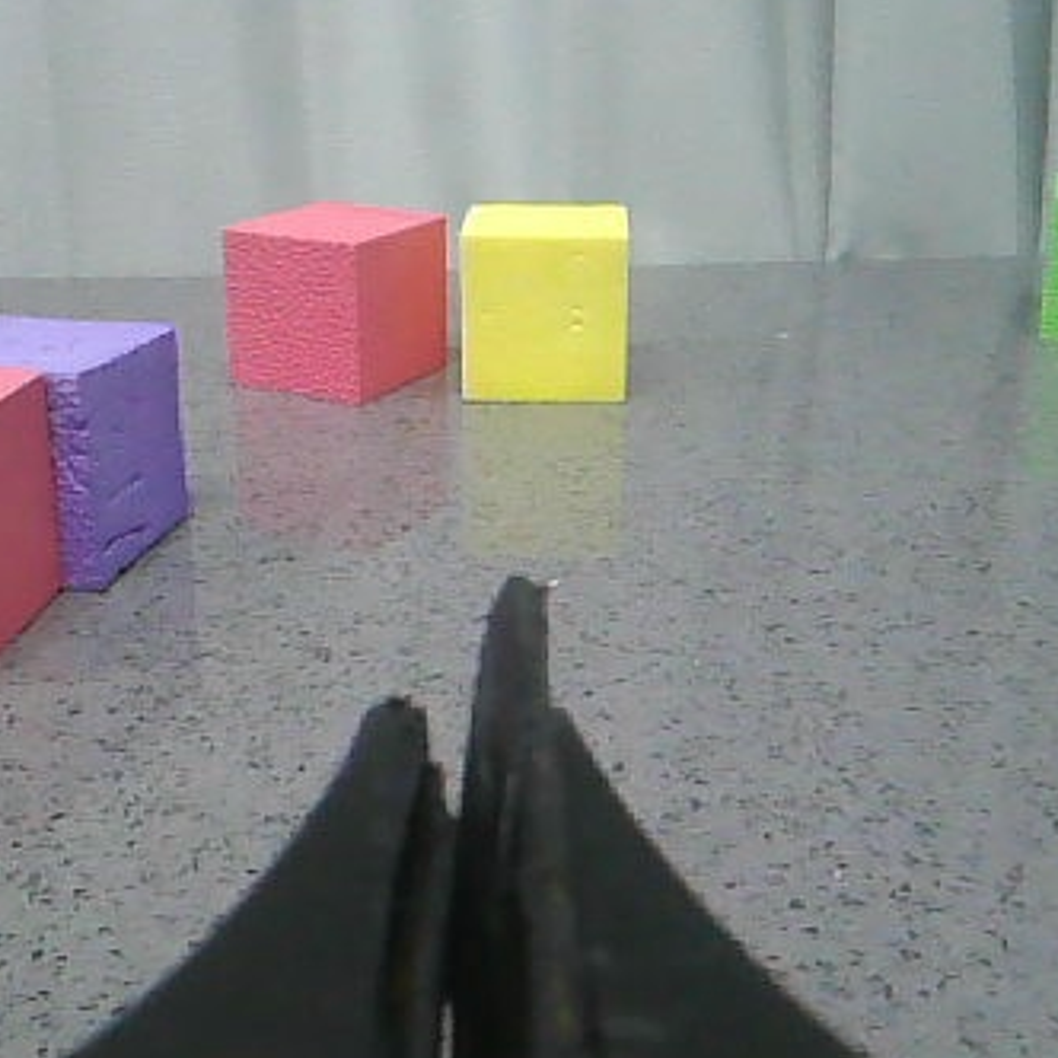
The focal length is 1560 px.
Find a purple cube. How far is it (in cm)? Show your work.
Location: (116, 428)
Endpoints: (17, 315), (171, 526)
Apparent size = sqrt((171 - 17)^2 + (526 - 315)^2) = 261 px
True size ≈ 7.4 cm
Distance = focal length * true size / apparent size = 1560 * 7.4 / 261 = 44.2 cm
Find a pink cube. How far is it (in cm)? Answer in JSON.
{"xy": [336, 285], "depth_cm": 55.7}
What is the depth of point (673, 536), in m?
0.447
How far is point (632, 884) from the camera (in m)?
0.086
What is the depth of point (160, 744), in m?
0.339
